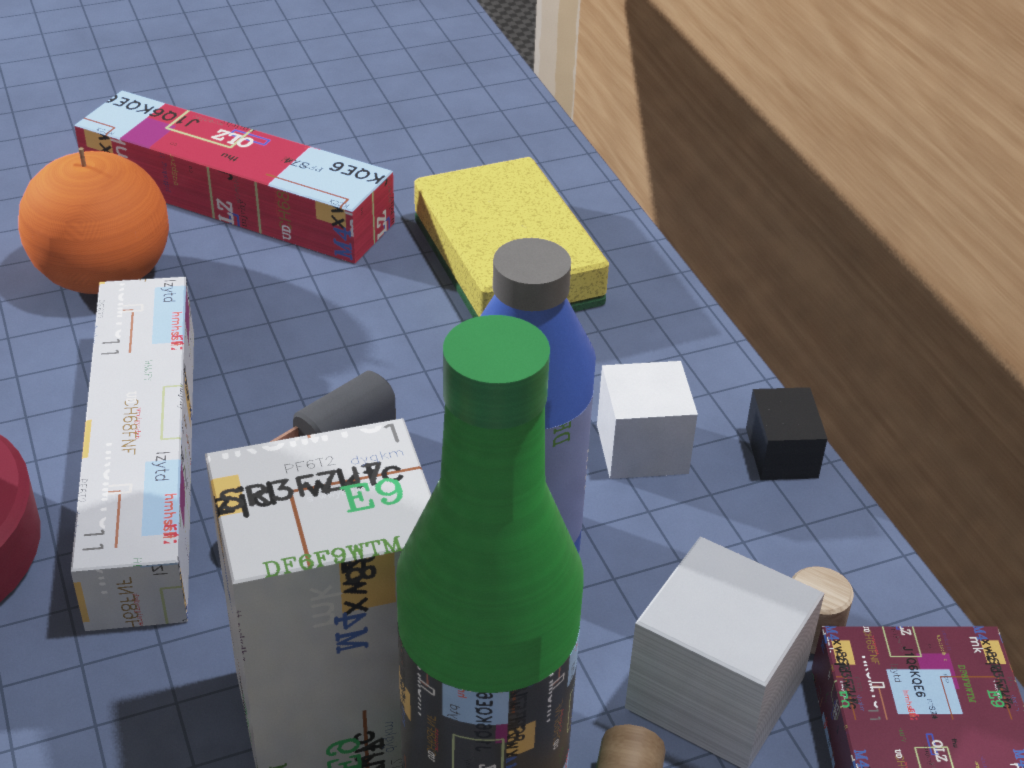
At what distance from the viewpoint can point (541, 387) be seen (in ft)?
1.387

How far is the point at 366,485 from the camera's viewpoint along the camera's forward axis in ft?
1.743

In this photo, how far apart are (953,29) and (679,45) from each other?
0.414m

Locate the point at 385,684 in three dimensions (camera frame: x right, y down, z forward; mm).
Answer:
(-46, 110, 553)

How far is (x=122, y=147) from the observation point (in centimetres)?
86.5

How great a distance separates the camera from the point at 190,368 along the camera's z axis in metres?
0.749

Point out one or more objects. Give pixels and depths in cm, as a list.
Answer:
- box [318,589]: 51.0 cm
- bottle [490,570]: 45.2 cm

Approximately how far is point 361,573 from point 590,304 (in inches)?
13.05

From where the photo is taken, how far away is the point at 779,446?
704 millimetres

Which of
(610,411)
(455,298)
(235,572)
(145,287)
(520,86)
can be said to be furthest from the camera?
(520,86)

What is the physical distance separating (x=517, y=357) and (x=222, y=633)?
27.5 centimetres

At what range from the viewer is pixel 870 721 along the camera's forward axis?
578mm

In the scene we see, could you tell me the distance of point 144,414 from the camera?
683mm

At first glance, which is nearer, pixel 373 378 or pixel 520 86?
pixel 373 378

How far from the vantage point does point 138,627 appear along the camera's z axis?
0.640 meters

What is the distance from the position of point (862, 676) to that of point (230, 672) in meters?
0.255

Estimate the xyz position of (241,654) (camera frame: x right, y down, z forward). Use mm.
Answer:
(-94, 94, 528)

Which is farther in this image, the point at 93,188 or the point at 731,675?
the point at 93,188
